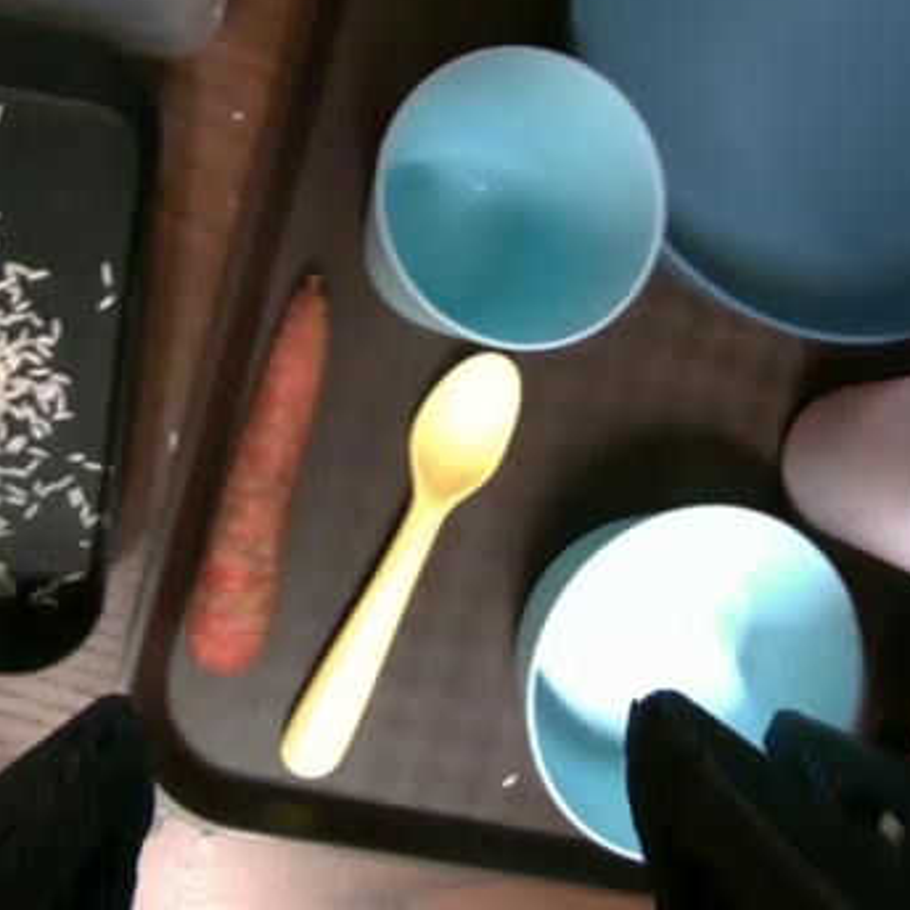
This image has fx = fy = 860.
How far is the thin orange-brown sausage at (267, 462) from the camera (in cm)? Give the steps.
Physical span ≈ 13.1 cm
Edge pixels: (216, 670), (314, 277)
Span in pixels = √((314 − 216)² + (670 − 277)²) = 405 px
Distance = focal length × physical span ÷ span in pixels = 860 × 13.1 ÷ 405 = 27.8 cm
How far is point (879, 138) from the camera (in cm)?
32.3
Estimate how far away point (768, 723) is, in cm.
30.6
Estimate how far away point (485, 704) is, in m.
0.31
